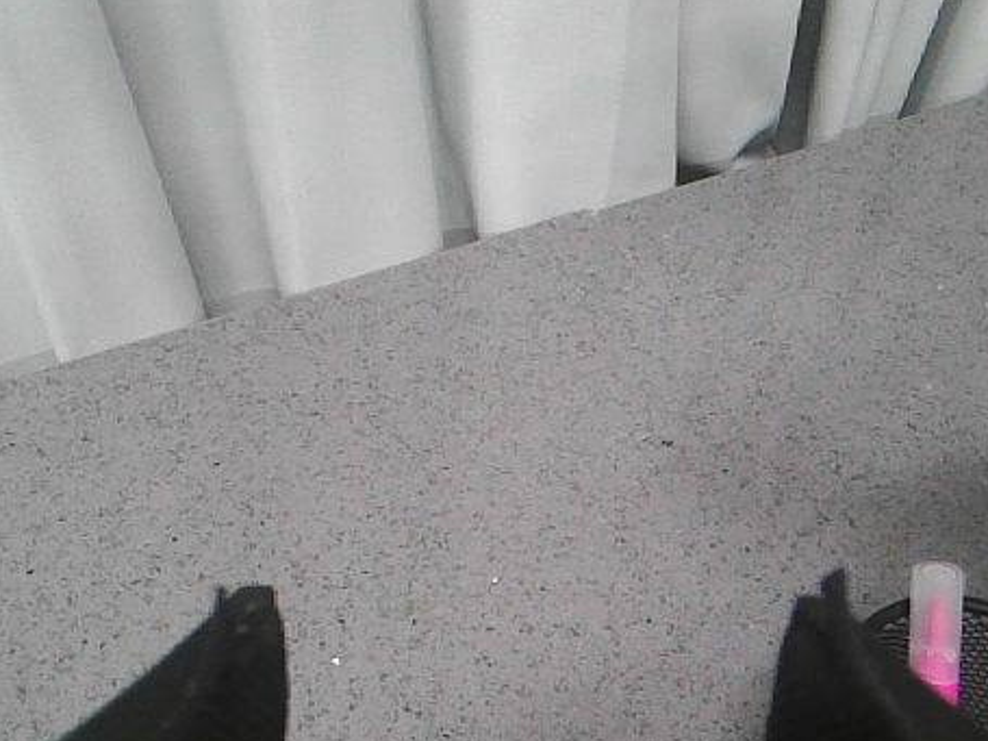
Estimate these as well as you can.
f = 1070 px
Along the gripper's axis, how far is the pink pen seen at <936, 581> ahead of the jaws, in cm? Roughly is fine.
Close to 19 cm.
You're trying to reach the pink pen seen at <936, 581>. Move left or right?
Right, as far as I can tell.
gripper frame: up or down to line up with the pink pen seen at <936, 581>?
Move down.
